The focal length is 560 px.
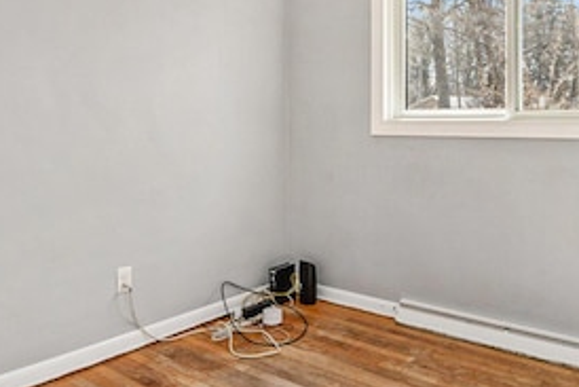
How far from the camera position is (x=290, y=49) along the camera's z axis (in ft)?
11.5

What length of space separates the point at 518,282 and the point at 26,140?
2302 mm

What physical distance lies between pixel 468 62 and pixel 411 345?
4.85ft

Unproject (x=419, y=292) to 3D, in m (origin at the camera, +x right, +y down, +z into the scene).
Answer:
(0.72, 0.52, 3.08)

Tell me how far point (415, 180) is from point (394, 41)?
2.67 feet

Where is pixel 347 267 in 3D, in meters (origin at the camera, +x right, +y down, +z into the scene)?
(0.36, 0.41, 3.39)

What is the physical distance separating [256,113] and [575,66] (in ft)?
5.92

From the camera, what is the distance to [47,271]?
2597mm

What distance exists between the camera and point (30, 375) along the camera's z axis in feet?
8.48

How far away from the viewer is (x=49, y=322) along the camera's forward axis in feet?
8.64

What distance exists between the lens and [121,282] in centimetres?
284

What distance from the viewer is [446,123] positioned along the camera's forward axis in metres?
2.85

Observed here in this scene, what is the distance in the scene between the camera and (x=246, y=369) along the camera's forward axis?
8.77 ft

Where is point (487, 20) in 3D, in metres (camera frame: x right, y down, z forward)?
(1.05, -0.92, 2.78)

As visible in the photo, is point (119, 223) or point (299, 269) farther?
point (299, 269)

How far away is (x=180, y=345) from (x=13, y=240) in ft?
3.10

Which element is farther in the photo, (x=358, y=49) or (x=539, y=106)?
(x=358, y=49)

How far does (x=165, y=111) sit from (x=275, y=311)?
1217 millimetres

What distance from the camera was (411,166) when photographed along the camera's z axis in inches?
120

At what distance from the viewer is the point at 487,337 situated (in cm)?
276
